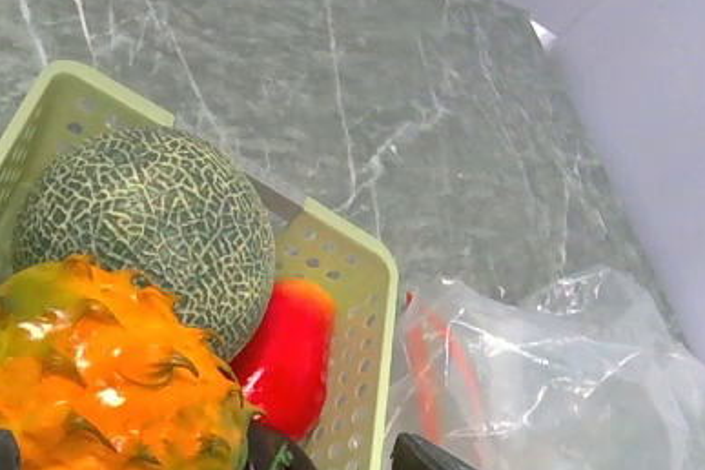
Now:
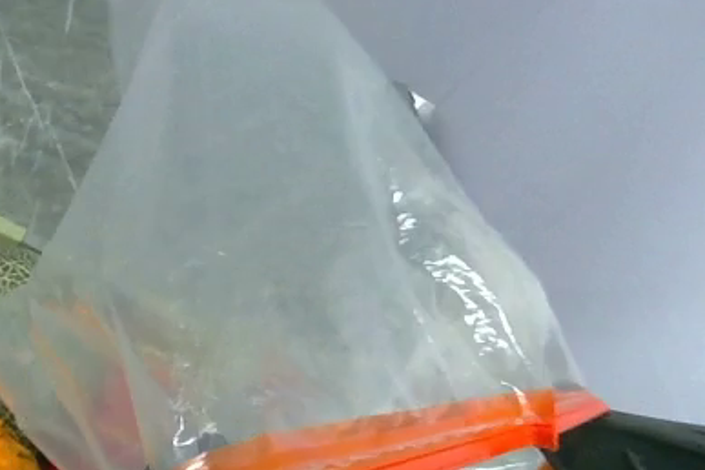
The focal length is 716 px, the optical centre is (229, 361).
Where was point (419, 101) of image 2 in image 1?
[540, 30]
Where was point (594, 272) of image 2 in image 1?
out of view
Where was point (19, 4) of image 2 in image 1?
out of view
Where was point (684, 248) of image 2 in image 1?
out of view
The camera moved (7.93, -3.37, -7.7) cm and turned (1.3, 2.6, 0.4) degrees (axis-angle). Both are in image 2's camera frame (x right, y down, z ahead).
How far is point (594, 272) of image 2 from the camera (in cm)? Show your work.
Same point in image 1: out of view, so can't triangulate
Depth ≈ 80.9 cm
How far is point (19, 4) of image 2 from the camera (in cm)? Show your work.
Same point in image 1: out of view, so can't triangulate
Depth ≈ 63.0 cm
